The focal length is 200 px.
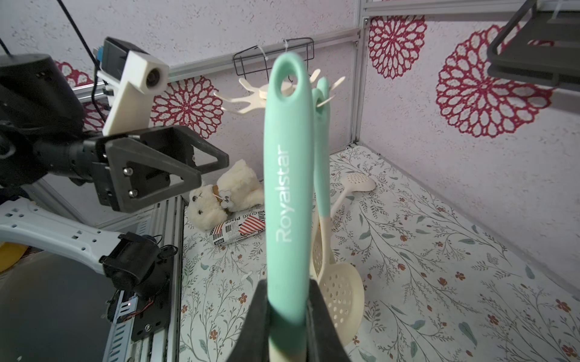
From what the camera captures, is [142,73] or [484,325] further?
[484,325]

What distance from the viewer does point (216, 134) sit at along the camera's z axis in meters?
0.681

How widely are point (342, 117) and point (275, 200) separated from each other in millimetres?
840

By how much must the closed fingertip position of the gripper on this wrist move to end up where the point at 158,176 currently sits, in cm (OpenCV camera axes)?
(-13.1, -5.2, 10.8)

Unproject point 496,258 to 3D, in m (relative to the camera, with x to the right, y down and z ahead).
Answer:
(0.450, 0.165, 0.435)

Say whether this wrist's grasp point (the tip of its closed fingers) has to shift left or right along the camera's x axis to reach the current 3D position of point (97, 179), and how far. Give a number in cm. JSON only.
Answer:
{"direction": "left", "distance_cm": 19.3}

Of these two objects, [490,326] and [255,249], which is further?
[255,249]

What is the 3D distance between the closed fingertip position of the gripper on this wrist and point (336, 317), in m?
0.220

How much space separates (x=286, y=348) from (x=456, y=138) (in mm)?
642

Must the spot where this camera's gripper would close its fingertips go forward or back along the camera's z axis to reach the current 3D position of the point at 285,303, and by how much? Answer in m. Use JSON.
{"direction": "back", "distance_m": 0.022}

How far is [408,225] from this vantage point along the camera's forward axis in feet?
1.723

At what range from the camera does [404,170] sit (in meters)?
0.712

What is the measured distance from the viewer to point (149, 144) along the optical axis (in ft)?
0.682

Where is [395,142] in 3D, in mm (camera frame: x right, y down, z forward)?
(377, -112, 707)

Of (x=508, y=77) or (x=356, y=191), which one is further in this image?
(x=356, y=191)

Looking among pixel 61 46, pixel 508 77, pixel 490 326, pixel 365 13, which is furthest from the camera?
pixel 365 13

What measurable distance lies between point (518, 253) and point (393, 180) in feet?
0.997

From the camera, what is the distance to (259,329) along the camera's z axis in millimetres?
65

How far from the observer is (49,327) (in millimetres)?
457

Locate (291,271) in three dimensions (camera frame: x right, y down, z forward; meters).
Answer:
(0.001, 0.031, 0.071)

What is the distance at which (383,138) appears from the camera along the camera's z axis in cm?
75.7

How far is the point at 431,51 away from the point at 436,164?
0.285m

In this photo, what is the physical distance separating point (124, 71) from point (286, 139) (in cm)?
21.3

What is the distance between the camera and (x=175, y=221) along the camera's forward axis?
2.179 feet

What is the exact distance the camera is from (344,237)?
52.5cm

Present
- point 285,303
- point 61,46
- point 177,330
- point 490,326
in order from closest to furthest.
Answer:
point 285,303
point 490,326
point 177,330
point 61,46
